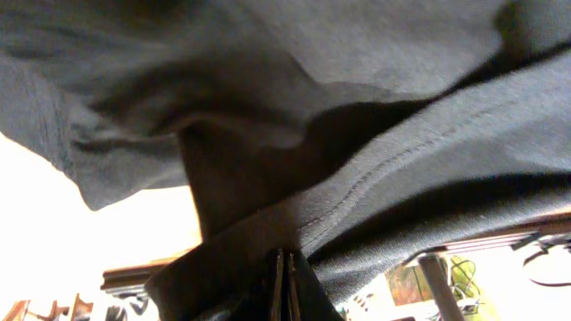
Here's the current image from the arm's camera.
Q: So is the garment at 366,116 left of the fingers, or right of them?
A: Right.
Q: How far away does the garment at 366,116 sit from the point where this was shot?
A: 6.0 in.
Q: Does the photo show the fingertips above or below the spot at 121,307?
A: Above.
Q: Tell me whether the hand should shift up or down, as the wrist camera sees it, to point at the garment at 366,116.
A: Up.
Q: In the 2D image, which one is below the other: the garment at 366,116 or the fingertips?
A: The fingertips.
